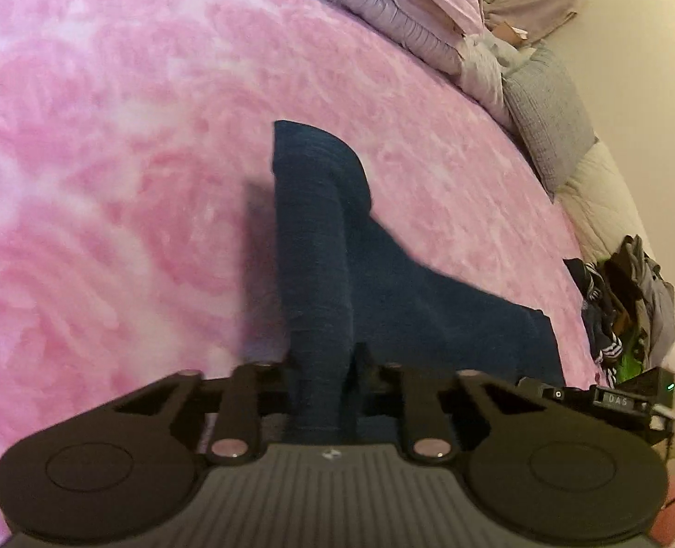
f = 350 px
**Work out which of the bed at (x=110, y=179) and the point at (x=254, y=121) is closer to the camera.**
the bed at (x=110, y=179)

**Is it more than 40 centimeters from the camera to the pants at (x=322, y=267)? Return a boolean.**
false

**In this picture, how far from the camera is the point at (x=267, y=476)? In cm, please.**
around 5.3 centimeters

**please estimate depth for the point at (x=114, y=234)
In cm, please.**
around 14.8 centimeters

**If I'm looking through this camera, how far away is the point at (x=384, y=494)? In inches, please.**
around 1.9 inches

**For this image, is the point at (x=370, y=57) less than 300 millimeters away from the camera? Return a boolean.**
false

